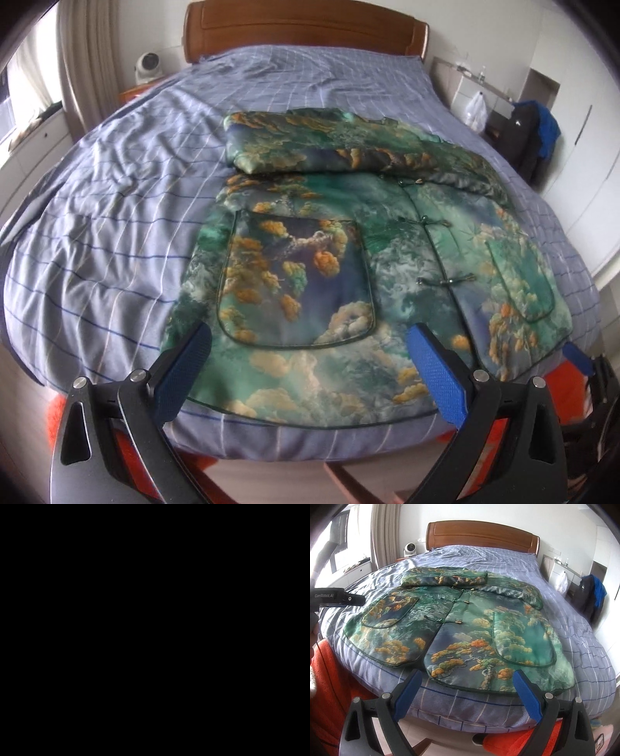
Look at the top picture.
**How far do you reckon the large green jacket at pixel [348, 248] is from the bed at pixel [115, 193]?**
370 millimetres

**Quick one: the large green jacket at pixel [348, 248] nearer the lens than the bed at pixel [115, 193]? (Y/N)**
Y

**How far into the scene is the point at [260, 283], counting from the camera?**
203 millimetres

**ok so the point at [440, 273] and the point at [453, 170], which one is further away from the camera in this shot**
the point at [453, 170]

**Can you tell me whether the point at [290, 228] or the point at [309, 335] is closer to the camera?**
the point at [309, 335]

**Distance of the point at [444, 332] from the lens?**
184 millimetres

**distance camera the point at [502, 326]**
191 millimetres

